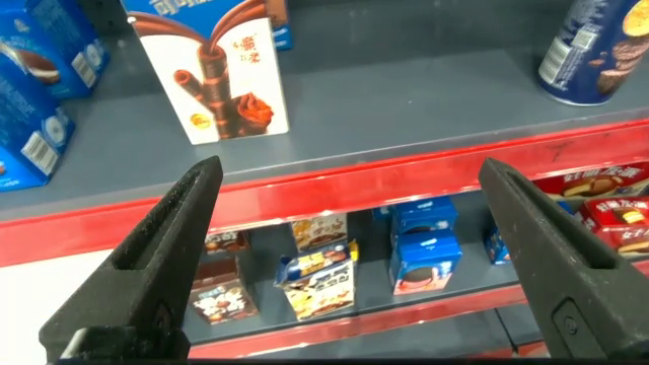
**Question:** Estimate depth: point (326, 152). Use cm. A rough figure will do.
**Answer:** 25 cm.

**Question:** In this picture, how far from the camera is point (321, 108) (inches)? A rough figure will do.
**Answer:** 11 in.

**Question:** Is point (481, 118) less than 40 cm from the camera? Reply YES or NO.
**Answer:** YES.

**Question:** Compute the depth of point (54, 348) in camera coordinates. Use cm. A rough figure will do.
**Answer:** 6 cm.

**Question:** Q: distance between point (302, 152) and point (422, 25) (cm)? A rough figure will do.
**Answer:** 22 cm.

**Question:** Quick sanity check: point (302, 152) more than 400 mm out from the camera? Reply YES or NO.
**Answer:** NO.

